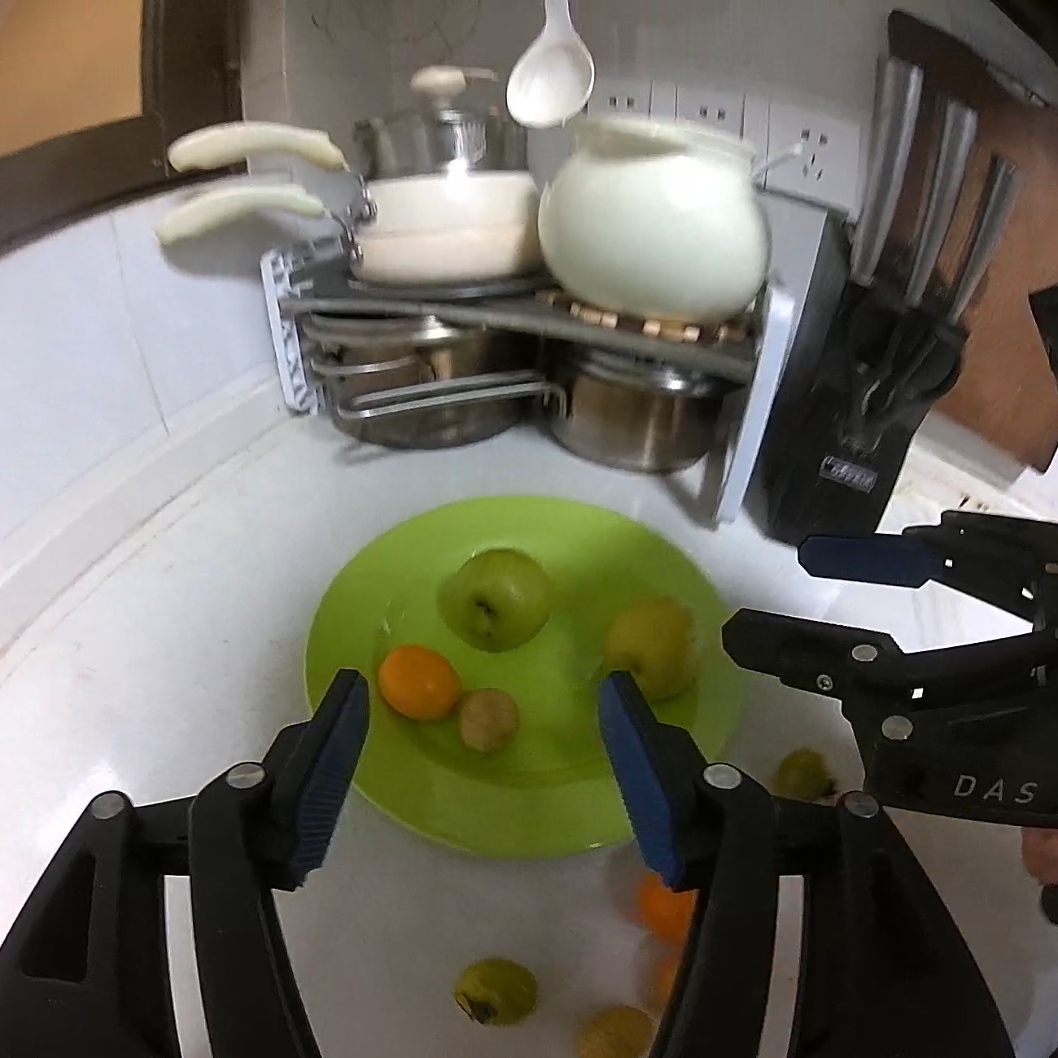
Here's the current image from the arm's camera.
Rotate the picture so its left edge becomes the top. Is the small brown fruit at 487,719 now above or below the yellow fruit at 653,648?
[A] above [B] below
A
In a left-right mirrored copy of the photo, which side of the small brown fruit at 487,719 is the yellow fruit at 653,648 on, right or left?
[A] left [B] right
A
